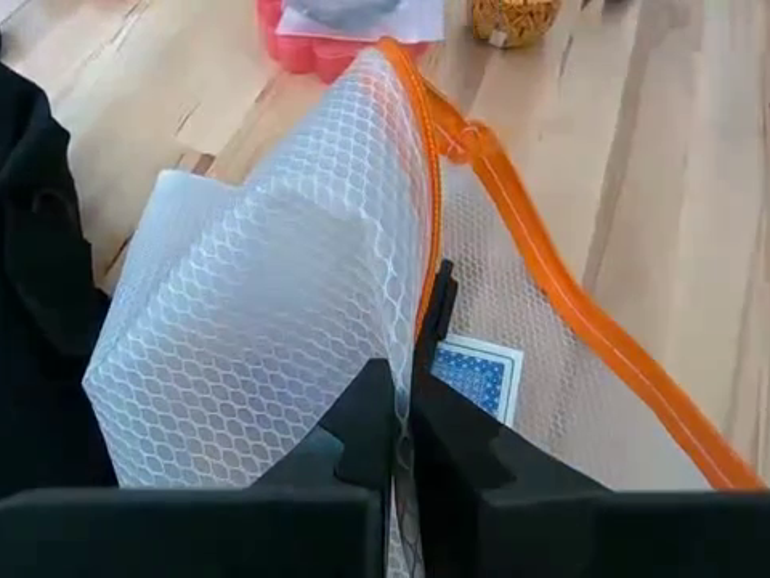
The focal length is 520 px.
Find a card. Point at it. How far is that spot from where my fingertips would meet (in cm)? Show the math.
Where the fingertips would meet: pixel (397, 384), depth ≈ 11.0 cm
Card: pixel (478, 366), depth ≈ 24.8 cm
Ahead = object depth - fingertip depth = 24.8 - 11.0 = 13.8 cm
Right of the fingertips ≈ 5.2 cm
Down from the fingertips ≈ 1.6 cm
Total distance = sqrt(ahead^2 + right^2 + down^2) = sqrt(13.8^2 + 5.2^2 + 1.6^2) = 14.8 cm
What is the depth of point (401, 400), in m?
0.088
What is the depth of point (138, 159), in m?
0.321
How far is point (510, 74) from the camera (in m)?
0.349
